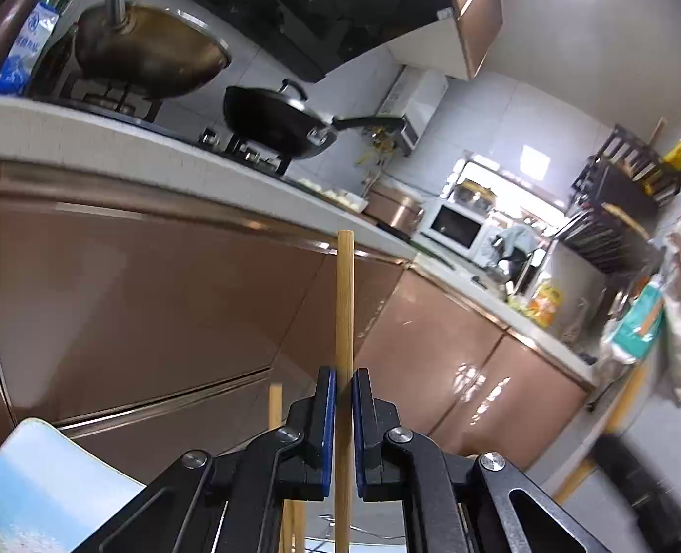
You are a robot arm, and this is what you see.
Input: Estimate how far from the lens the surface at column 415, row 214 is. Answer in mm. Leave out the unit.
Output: 1464
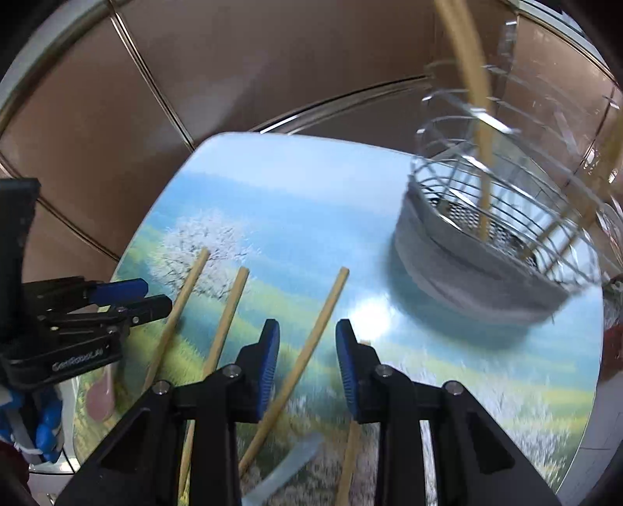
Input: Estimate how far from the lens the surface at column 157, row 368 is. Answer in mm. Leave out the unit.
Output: 170
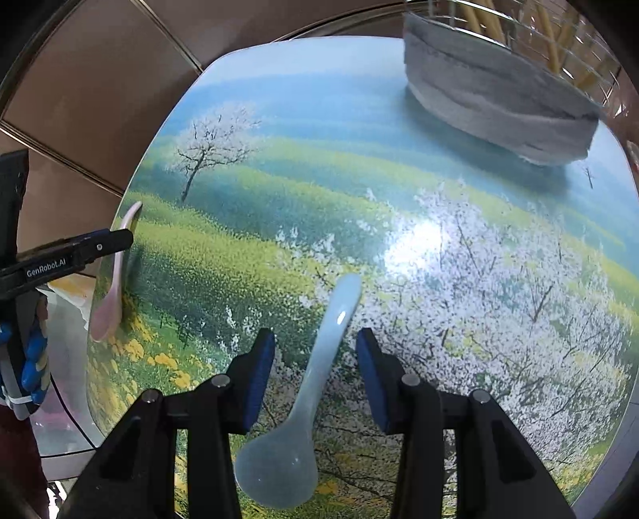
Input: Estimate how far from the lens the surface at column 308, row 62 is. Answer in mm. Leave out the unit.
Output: 186
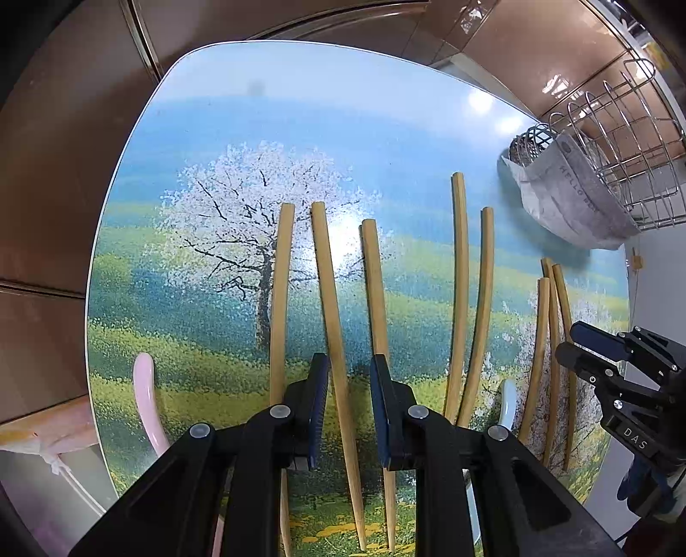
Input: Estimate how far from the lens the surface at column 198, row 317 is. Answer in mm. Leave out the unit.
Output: 123
